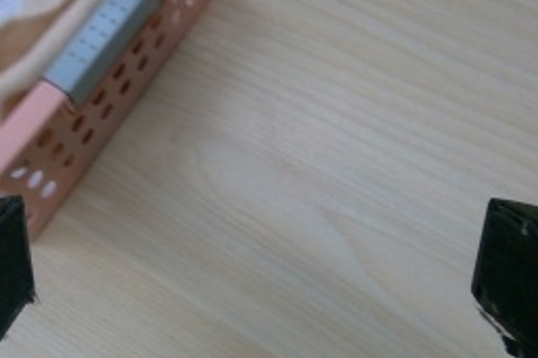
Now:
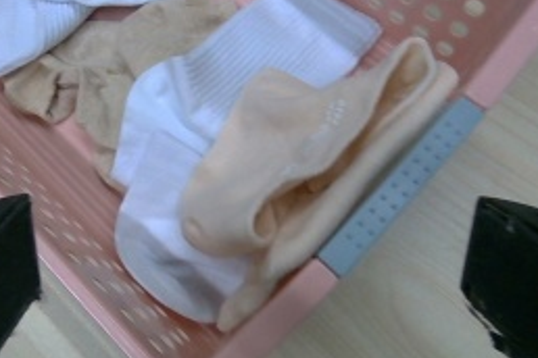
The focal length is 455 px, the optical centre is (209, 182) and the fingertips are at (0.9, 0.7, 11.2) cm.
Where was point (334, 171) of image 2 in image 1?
[64, 9]
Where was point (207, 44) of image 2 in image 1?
out of view
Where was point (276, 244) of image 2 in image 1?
[2, 74]
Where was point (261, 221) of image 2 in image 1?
out of view
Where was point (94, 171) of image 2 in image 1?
out of view
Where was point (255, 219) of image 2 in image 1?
out of view
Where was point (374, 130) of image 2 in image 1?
out of view
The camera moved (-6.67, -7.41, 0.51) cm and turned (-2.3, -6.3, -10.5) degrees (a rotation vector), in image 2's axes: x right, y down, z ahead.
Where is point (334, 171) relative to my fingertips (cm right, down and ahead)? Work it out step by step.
Match in image 1: (64, 9)
Lens distortion: small
With the camera's turn undone = (64, 9) rotated by (2.3, 6.3, 10.5) degrees = (150, -27)
Shift in y = -27 - 171 = -198 px
Pixels from centre = -27 - 182 = -209 px
Depth = (focal length * move down - pixels from centre * move ahead) / shift = (455 * (-7.41) - (-209) * 0.51) / (-198) = (-3371.55 - (-106.59)) / (-198) = -3264.96 / (-198) = 16.5 cm
Right of the camera = (x - centre x) * depth / focal length = (334 - 209) * 16.5 / 455 = 4.5 cm
Down from the camera = (y - centre y) * depth / focal length = (171 - 182) * 16.5 / 455 = -0.4 cm
Offset = (right, down, depth) - fingertips = (4.5, -0.4, 16.5) - (0.9, 0.7, 11.2) = (3.6, -1.1, 5.3) cm
Would closing now pinch that exact spot? no
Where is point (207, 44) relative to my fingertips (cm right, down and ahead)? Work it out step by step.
Match in image 1: out of view, so can't triangulate
Estimated depth ≈ 23.7 cm
Right of the camera = (x - centre x) * depth / focal length = (207 - 209) * 23.7 / 455 = -0.1 cm
Down from the camera = (y - centre y) * depth / focal length = (44 - 182) * 23.7 / 455 = -7.2 cm
Offset = (right, down, depth) - fingertips = (-0.1, -7.2, 23.7) - (0.9, 0.7, 11.2) = (-1.0, -7.9, 12.5) cm
Would closing now pinch that exact spot? no
